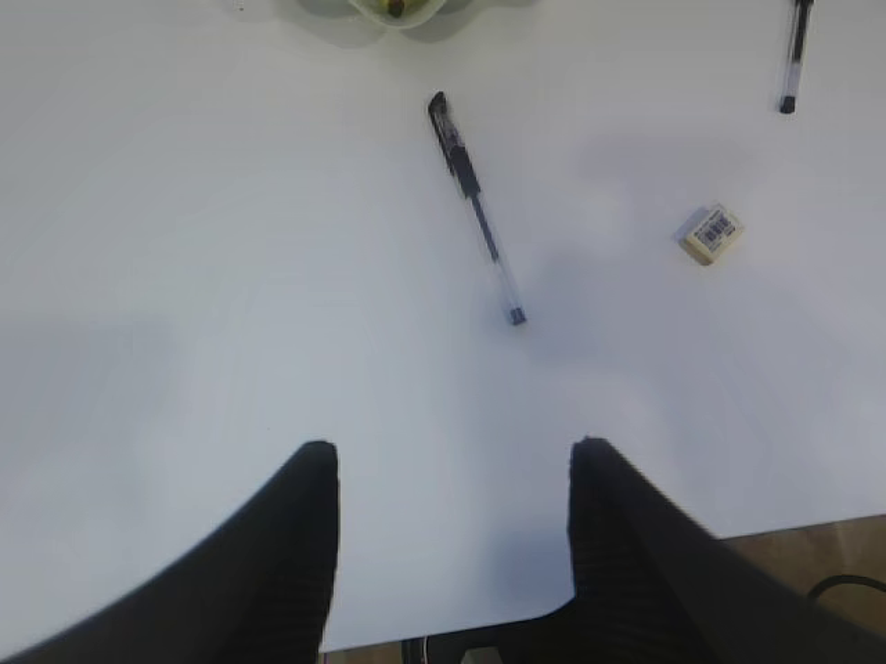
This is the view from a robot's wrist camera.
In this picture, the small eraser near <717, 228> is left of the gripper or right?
right
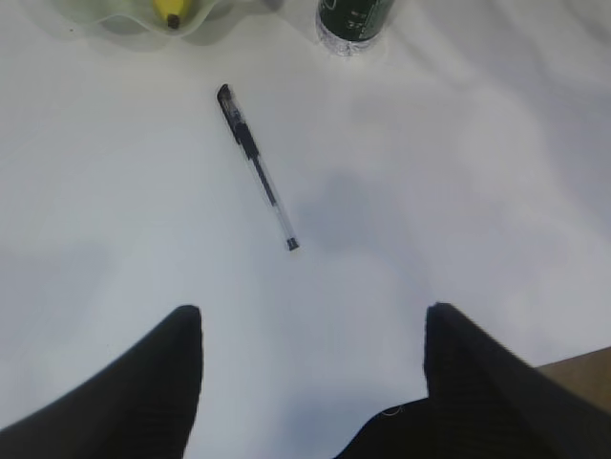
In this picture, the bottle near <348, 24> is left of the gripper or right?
right
